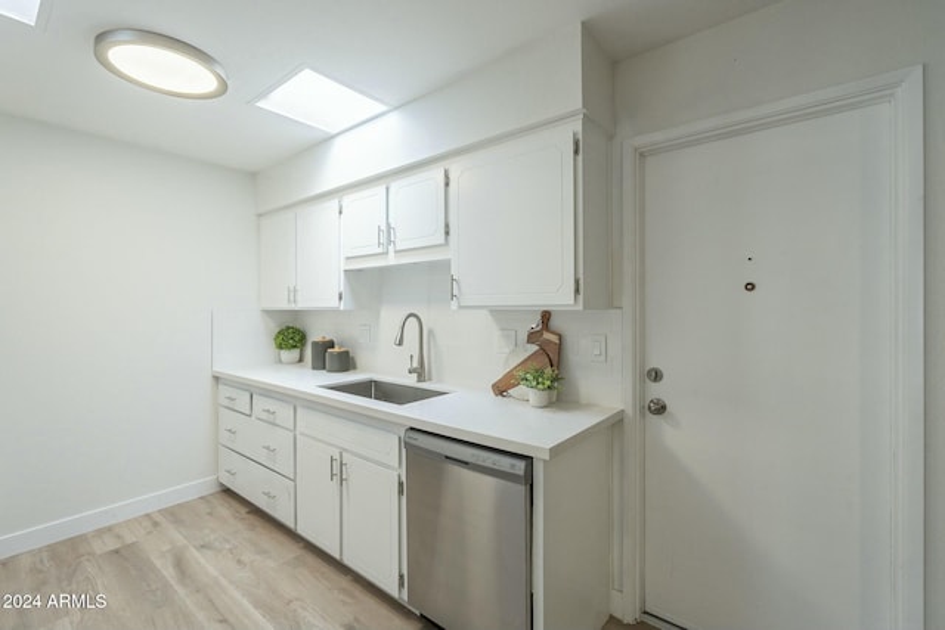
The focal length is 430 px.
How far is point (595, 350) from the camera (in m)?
1.922
